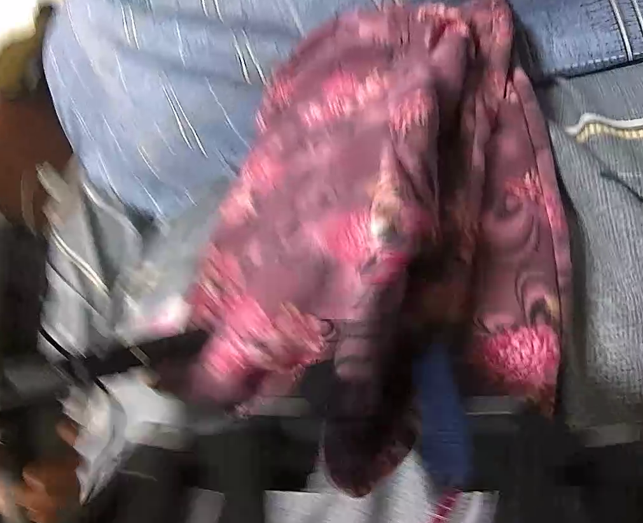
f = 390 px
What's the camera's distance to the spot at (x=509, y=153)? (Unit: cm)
15.6 centimetres
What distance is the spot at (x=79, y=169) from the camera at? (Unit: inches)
29.5 inches
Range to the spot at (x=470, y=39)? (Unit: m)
0.186 metres
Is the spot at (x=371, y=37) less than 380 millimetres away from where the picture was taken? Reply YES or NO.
YES
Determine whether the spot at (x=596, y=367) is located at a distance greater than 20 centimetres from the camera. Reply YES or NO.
NO
